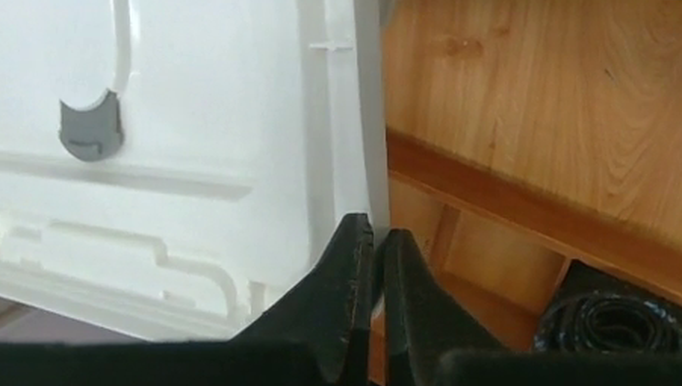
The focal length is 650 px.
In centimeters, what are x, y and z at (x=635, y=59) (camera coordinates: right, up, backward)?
(17.0, 7.6, -36.1)

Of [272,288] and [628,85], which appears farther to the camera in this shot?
[628,85]

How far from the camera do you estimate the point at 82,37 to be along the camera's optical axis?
0.592ft

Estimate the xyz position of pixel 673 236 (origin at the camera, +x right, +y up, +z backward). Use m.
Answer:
(0.203, -0.027, -0.387)

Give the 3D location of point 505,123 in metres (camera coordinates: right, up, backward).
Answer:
(0.108, 0.046, -0.419)

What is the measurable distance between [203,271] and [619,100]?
293mm

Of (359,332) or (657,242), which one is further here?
(657,242)

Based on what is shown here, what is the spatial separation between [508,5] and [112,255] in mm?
294

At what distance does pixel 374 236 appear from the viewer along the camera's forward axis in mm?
145

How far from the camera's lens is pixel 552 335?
15.21 inches

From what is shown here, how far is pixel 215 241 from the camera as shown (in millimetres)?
172

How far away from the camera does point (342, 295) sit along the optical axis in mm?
100

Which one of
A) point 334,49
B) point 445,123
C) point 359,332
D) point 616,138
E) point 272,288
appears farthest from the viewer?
point 445,123

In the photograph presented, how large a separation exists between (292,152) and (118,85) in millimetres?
57

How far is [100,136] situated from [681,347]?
12.40 inches

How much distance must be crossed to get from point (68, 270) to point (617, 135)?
315 millimetres

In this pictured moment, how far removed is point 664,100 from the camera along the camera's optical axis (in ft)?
1.185

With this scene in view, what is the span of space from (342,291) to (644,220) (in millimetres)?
346

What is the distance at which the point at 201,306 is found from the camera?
17.8cm

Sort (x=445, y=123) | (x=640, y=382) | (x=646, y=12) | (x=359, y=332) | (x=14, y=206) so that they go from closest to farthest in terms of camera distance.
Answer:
1. (x=640, y=382)
2. (x=359, y=332)
3. (x=14, y=206)
4. (x=646, y=12)
5. (x=445, y=123)

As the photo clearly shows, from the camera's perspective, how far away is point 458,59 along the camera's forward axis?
1.379ft

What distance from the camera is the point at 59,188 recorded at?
18.6 centimetres

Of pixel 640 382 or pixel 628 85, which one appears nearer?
pixel 640 382
